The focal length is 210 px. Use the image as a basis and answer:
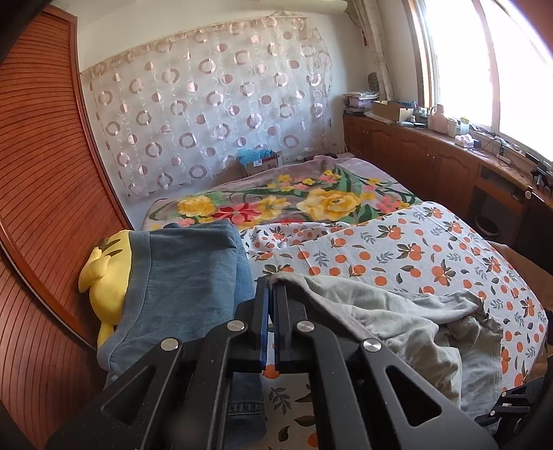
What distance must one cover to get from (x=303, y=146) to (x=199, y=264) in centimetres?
195.8

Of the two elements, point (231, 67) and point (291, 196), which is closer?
point (291, 196)

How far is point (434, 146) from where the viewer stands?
105.3cm

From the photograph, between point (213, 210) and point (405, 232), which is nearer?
point (405, 232)

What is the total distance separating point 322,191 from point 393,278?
0.82 meters

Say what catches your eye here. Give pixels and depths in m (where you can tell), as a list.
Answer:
- floral blanket [297, 204]: 0.984 m
- grey-green pants [408, 322]
- wooden slatted headboard [45, 193]
- yellow plush toy [103, 277]: 0.434 m

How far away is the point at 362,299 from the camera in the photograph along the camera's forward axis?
6.86 inches

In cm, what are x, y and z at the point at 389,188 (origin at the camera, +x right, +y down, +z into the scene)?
(63.4, -24.1, 101.1)

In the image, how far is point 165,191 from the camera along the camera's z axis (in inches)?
69.54

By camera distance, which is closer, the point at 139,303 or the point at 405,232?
the point at 139,303

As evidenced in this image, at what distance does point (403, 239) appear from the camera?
0.35 meters

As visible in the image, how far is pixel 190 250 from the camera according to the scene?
9.44 inches

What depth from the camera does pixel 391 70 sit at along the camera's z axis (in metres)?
1.35

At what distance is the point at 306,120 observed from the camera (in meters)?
1.80

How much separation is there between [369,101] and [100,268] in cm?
221.7

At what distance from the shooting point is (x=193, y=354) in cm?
6.4

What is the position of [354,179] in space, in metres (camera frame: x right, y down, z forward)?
(0.470, -0.304, 1.119)

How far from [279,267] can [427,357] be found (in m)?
0.26
